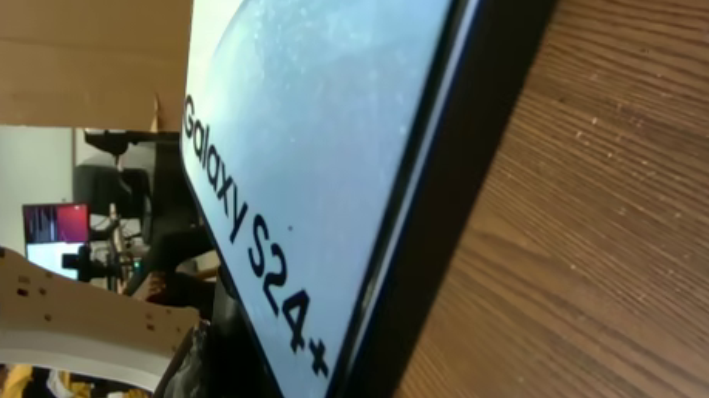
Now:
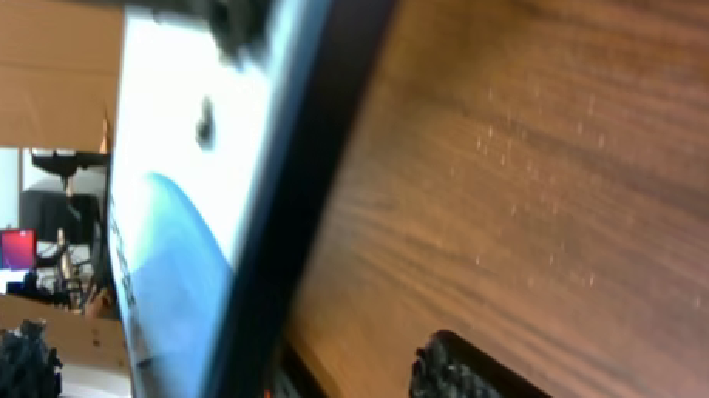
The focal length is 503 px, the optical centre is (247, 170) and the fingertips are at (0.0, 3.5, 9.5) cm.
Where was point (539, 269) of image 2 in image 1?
[654, 281]
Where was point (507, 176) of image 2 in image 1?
[615, 171]
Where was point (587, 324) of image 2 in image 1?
out of view
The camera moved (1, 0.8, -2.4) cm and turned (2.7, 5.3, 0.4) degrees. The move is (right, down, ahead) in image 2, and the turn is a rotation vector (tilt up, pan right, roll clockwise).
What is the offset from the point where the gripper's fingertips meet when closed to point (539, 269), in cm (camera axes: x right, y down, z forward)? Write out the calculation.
Same point in image 1: (654, 281)
Lens distortion: small
Without the rotation = (654, 281) rotated by (-2.7, -5.3, -0.4) degrees = (587, 295)
Shift in x = 587 − 539 = 48 px
Pixels from centre = 587 − 247 = 340 px
Depth = (focal length × move right − pixels from centre × move ahead) ÷ shift = (503 × 1 − 340 × (-2.4)) ÷ 48 = (503 − (-816)) ÷ 48 = 1319 ÷ 48 = 27.5 cm
Right of the camera ≈ 16.2 cm
Down from the camera ≈ 5.5 cm
Offset = (right, down, depth) − fingertips = (16.2, 5.5, 27.5) − (0.0, 3.5, 9.5) = (16.2, 2.0, 18.0) cm
Would closing now pinch that exact spot? no
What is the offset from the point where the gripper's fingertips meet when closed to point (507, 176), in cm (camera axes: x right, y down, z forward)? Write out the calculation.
Same point in image 1: (615, 171)
Lens distortion: small
Without the rotation = (615, 171) rotated by (-2.7, -5.3, -0.4) degrees = (548, 192)
Shift in x = 548 − 507 = 41 px
Pixels from centre = 548 − 247 = 301 px
Depth = (focal length × move right − pixels from centre × move ahead) ÷ shift = (503 × 1 − 301 × (-2.4)) ÷ 41 = (503 − (-722.4)) ÷ 41 = 1225.4 ÷ 41 = 29.9 cm
Right of the camera = (x − centre x) × depth ÷ focal length = (507 − 247) × 29.9 ÷ 503 = 15.5 cm
Down from the camera = (y − centre y) × depth ÷ focal length = (176 − 170) × 29.9 ÷ 503 = 0.4 cm
Offset = (right, down, depth) − fingertips = (15.5, 0.4, 29.9) − (0.0, 3.5, 9.5) = (15.5, -3.1, 20.4) cm
Would closing now pinch that exact spot? no
